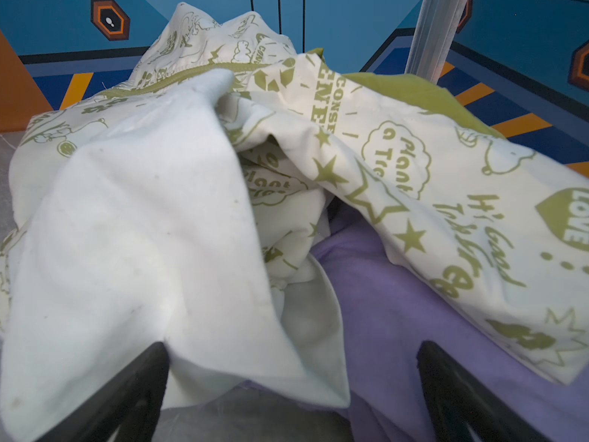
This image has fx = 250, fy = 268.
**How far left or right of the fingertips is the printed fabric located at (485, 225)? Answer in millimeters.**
right: 88 millimeters

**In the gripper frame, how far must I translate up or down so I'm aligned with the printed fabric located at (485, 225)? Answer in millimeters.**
up: 31 millimeters

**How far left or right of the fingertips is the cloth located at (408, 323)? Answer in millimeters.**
right: 52 millimeters

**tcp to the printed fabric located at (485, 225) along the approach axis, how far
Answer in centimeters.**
3.5 centimeters

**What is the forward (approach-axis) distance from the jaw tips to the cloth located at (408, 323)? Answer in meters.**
0.016 meters

